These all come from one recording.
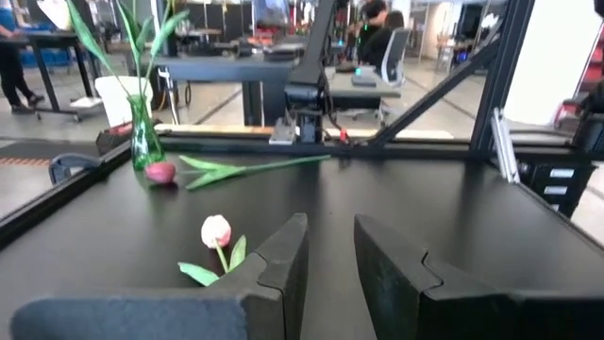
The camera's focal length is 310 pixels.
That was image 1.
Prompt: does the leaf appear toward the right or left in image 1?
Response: left

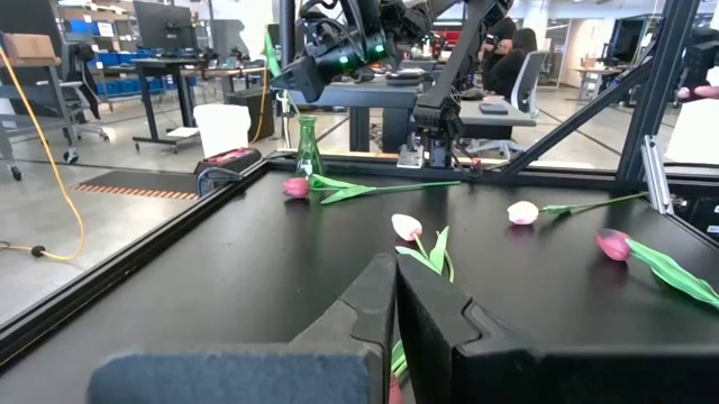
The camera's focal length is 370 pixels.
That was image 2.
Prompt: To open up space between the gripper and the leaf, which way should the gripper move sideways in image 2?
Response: left

